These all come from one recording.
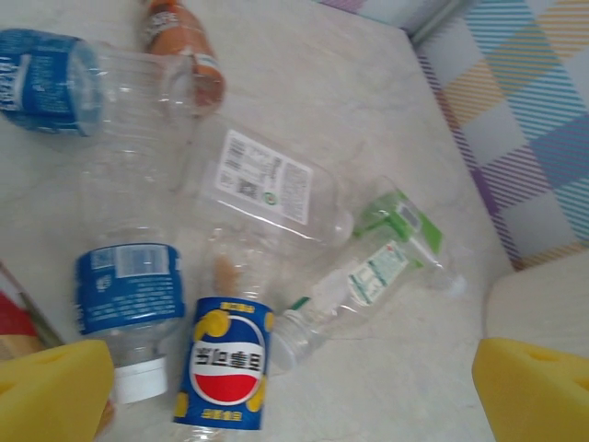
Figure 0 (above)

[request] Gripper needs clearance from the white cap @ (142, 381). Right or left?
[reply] right
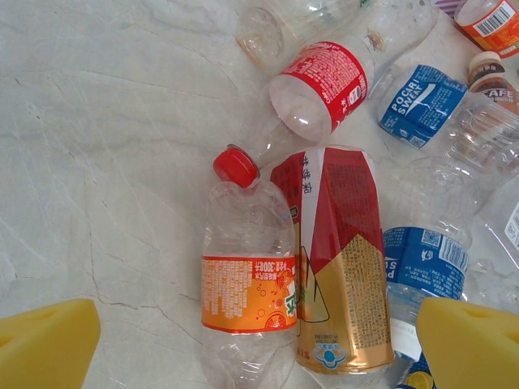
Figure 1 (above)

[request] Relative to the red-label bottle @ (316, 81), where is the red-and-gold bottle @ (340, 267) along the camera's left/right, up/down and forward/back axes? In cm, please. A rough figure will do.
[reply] 1 centimeter to the right, 12 centimeters down and 3 centimeters back
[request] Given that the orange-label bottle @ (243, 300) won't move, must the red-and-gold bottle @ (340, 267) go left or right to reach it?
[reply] left
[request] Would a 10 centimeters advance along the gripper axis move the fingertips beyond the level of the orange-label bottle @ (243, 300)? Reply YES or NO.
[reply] YES
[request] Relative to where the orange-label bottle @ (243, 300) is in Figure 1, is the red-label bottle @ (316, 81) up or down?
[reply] up
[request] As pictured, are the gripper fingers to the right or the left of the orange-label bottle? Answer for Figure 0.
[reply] right
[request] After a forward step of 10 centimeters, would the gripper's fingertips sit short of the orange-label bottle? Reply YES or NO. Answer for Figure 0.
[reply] YES
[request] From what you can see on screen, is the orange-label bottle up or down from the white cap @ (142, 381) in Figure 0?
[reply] up
